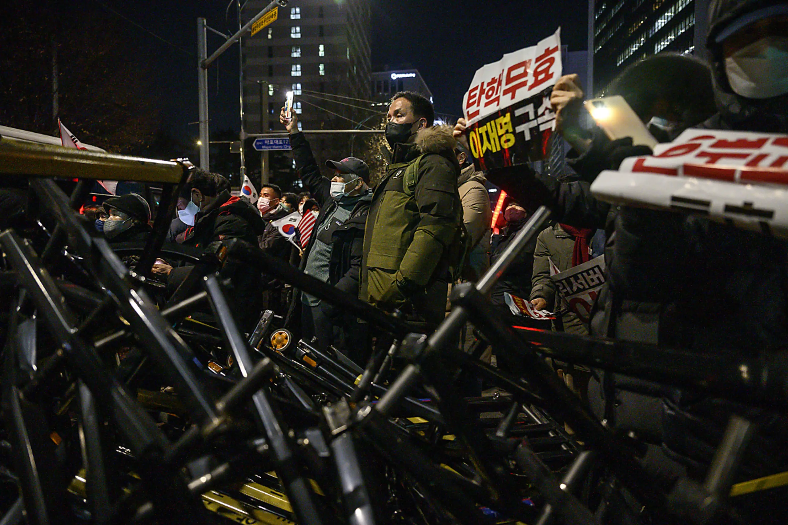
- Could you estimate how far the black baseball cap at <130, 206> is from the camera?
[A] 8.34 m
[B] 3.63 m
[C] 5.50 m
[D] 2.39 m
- [B] 3.63 m
